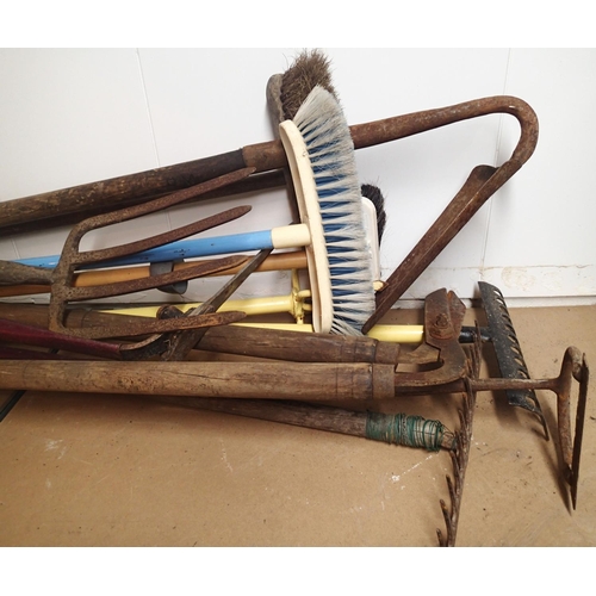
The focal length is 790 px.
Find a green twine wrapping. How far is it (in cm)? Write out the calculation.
Pixel: (405, 430)
Edges: (366, 423), (444, 435)
Apparent span = sqrt((444 - 366)**2 + (435 - 423)**2) = 79 px
Actual span ~ 9.7 cm
Distance from the camera = focal length * actual span / apparent span = 790 * 9.7 / 79 = 97.0 cm
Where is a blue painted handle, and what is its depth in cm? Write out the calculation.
Pixel: (174, 252)
Edges: (17, 261), (269, 240)
Apparent span = sqrt((269 - 17)**2 + (261 - 240)**2) = 253 px
Actual span ~ 34.5 cm
Distance from the camera = focal length * actual span / apparent span = 790 * 34.5 / 253 = 107.7 cm
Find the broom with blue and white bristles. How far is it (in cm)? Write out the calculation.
Pixel: (320, 218)
Edges: (316, 329), (334, 100)
Apparent span = sqrt((334 - 316)**2 + (329 - 100)**2) = 230 px
Actual span ~ 29.7 cm
Distance from the camera = focal length * actual span / apparent span = 790 * 29.7 / 230 = 102.0 cm
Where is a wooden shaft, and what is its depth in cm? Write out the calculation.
Pixel: (280, 411)
Edges: (161, 397), (364, 423)
Apparent span = sqrt((364 - 161)**2 + (423 - 397)**2) = 205 px
Actual span ~ 26.2 cm
Distance from the camera = focal length * actual span / apparent span = 790 * 26.2 / 205 = 101.0 cm
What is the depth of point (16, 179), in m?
1.181
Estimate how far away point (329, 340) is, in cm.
99.9
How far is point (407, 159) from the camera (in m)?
1.135
